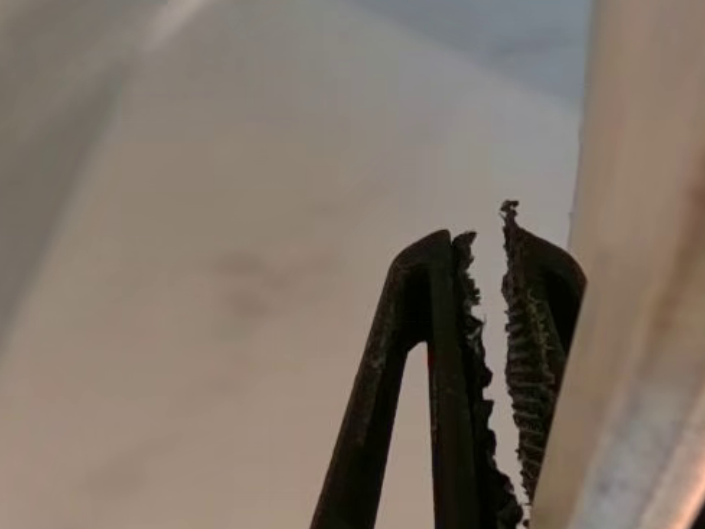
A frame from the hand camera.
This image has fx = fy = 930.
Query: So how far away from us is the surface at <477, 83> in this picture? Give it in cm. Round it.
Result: 47 cm.
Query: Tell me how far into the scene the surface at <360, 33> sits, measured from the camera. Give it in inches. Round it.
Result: 20 in.
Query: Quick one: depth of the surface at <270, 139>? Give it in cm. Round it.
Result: 44 cm.
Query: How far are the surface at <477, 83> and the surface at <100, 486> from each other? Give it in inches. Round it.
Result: 11 in.
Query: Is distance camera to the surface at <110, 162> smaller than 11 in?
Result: No.
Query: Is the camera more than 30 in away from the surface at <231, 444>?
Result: No.
